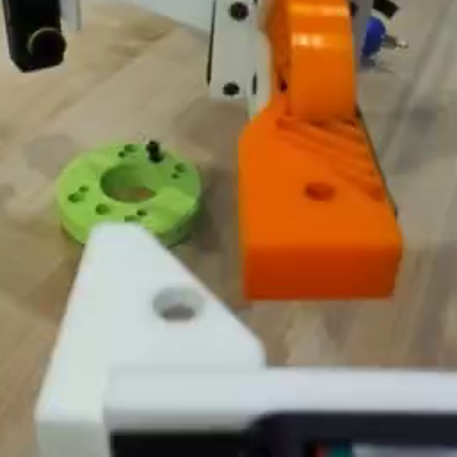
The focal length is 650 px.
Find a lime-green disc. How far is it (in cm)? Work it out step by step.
Position in the image: (130, 184)
Endpoints: (57, 190), (199, 196)
Size in pixels = sqrt((199 - 57)^2 + (196 - 190)^2) = 142 px
True size: about 8.4 cm
Depth = focal length * true size / size in pixels = 650 * 8.4 / 142 = 38.5 cm
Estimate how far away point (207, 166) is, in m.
0.449
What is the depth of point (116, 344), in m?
0.118
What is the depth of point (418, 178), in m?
0.465
